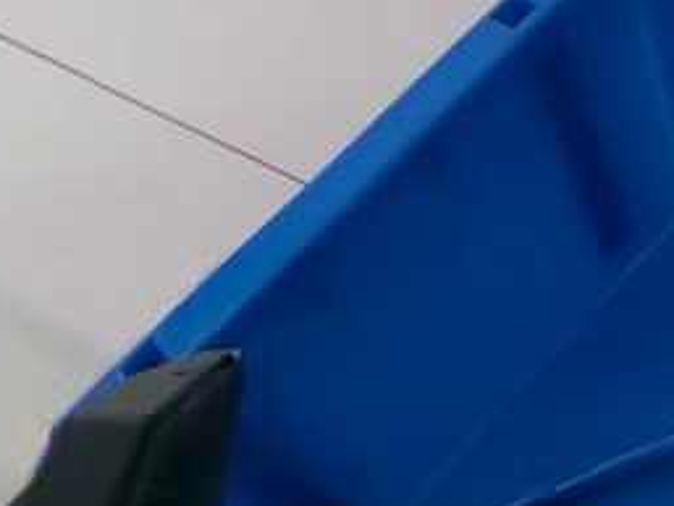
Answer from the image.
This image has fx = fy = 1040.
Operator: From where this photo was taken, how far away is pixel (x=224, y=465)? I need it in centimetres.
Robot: 9.4 cm
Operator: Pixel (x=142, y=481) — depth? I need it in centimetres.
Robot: 7.4 cm
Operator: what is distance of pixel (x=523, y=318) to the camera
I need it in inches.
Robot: 8.3 in
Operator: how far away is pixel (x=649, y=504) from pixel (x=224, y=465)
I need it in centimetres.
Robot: 12.6 cm
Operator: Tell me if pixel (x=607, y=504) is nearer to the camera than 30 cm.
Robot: Yes
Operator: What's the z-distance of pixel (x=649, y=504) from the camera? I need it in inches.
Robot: 7.6 in
